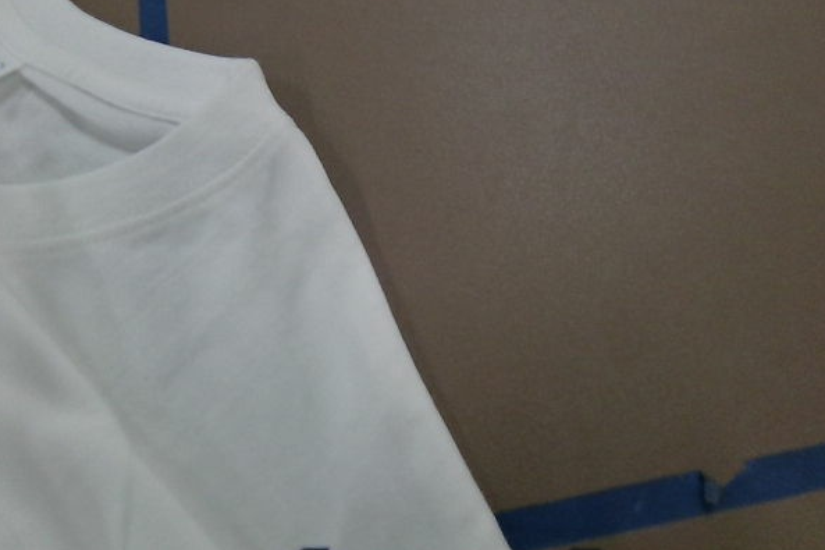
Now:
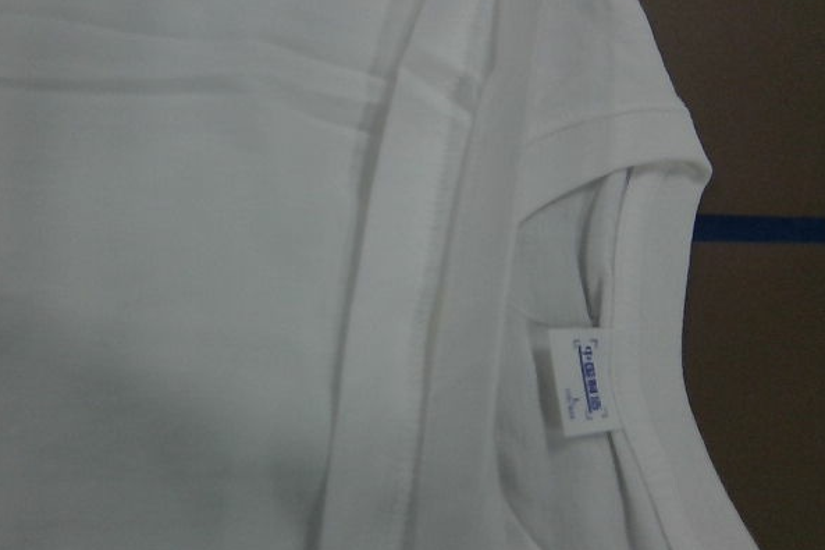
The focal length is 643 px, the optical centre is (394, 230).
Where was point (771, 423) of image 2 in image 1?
out of view
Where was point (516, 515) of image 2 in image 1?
out of view
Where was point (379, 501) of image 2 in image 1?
out of view
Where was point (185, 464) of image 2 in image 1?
out of view
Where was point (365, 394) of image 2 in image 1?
out of view
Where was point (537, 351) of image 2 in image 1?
out of view
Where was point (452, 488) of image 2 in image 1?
out of view
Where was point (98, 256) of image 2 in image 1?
out of view
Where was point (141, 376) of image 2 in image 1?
out of view
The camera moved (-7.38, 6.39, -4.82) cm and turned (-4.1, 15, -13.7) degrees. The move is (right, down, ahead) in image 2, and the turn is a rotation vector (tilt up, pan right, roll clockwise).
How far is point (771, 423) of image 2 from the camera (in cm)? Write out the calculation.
Match in image 1: out of view, so can't triangulate
Estimated depth ≈ 20.9 cm
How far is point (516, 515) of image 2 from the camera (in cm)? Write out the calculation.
Match in image 1: out of view, so can't triangulate
Estimated depth ≈ 18.0 cm
